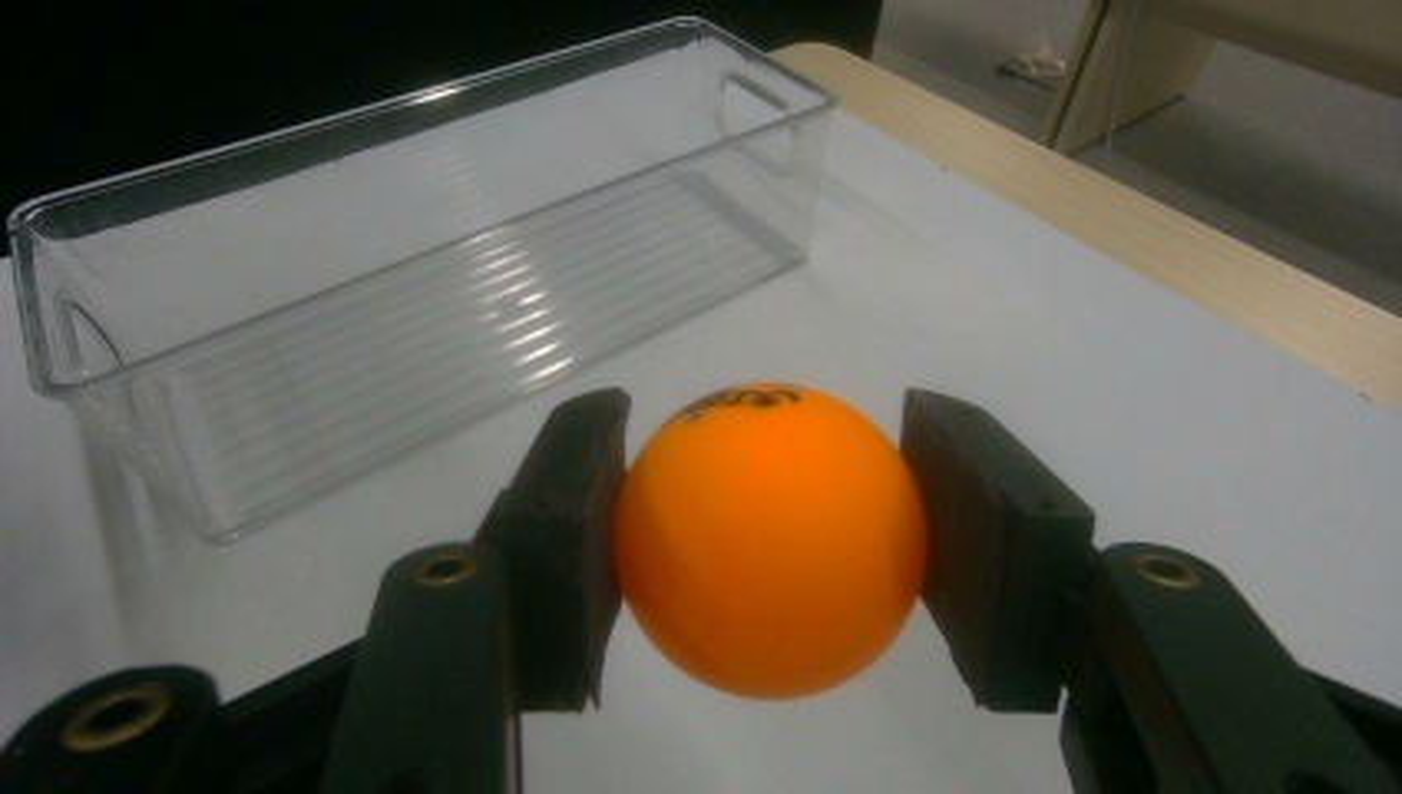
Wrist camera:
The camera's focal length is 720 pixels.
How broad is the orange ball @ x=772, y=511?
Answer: 0.035 m
